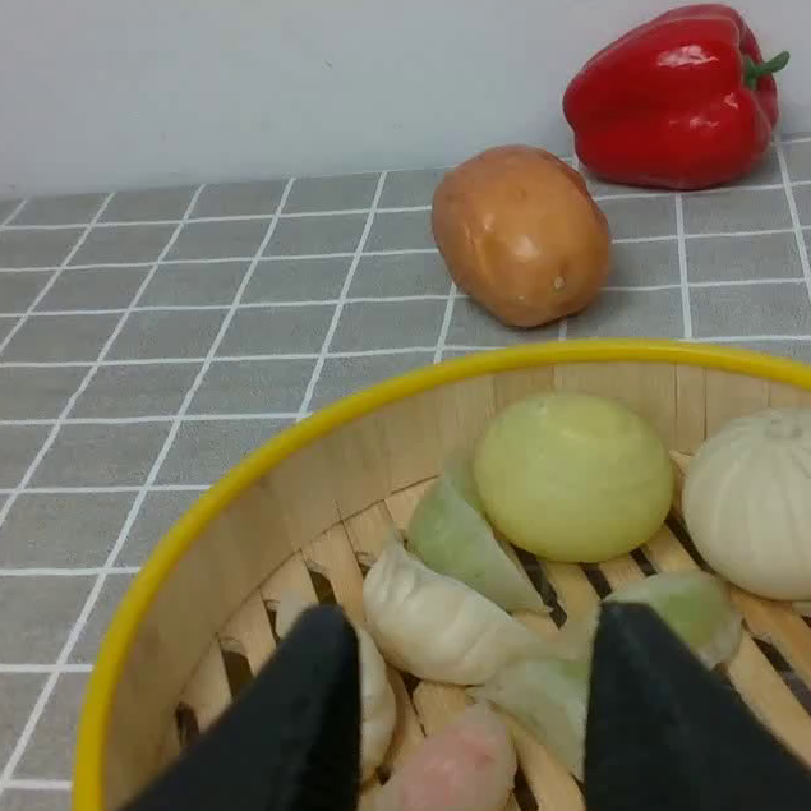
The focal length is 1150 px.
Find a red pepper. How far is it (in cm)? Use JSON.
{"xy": [667, 92], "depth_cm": 47.7}
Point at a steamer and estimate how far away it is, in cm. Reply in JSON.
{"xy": [394, 437], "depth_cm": 34.7}
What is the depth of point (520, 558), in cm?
32.4
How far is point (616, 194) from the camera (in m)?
0.513
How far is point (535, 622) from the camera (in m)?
0.302
